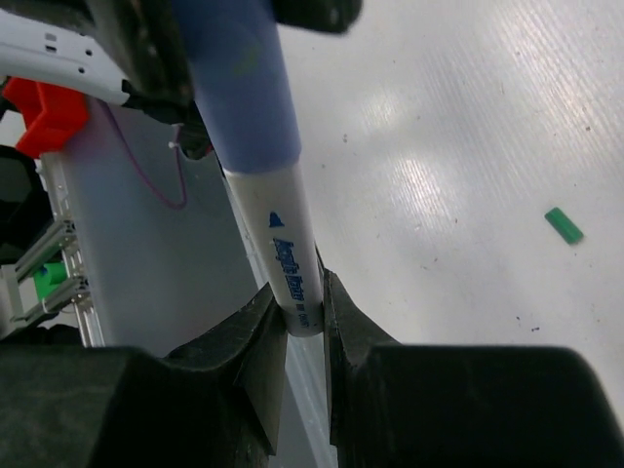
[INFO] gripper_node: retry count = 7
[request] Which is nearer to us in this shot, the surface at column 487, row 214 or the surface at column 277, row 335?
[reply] The surface at column 277, row 335.
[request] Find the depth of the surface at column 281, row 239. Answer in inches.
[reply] Approximately 3.5 inches.
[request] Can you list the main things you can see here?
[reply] Black gripper fingers, a blue and white cylinder, a small green piece, a red object, a purple cord
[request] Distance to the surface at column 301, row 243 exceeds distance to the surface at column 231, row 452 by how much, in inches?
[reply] Approximately 1.1 inches.
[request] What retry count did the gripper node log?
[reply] The gripper node logged a retry count of 7.
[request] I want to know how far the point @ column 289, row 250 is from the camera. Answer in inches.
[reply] Approximately 3.7 inches.
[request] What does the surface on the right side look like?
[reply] A shiny, whitish surface with small dark specks
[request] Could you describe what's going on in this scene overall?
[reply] A black gripper is at the end of a white and blue cylindrical object with some blue printing on it. Behind it is a pale, speckled surface with a small green piece lying on it. On the left there are a red object, a thin purple cord and some metal framework.
